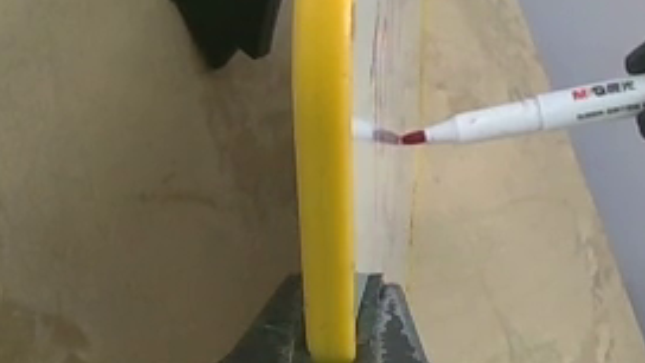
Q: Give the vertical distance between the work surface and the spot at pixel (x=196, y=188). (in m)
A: 0.000
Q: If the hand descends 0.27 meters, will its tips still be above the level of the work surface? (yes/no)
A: no
